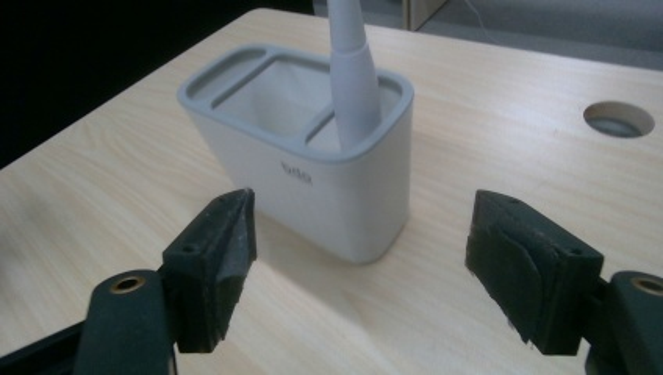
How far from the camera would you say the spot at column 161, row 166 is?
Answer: 35.8 cm
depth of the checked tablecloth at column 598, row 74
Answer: Not in this picture
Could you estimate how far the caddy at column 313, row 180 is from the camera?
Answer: 18.0 cm
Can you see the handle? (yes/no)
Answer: Yes
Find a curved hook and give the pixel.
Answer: No curved hook in this image
